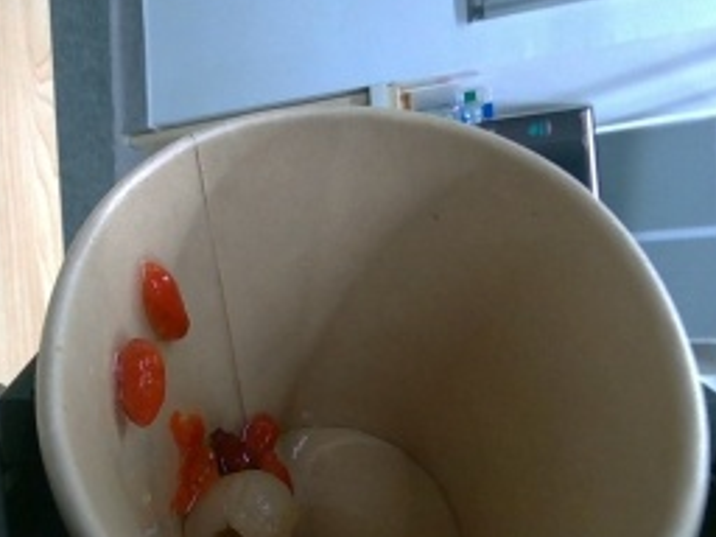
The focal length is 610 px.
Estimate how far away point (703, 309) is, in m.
1.867
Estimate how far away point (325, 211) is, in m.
0.112
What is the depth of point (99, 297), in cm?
8.1
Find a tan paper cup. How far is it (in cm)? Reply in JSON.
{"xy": [429, 306], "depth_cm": 12.0}
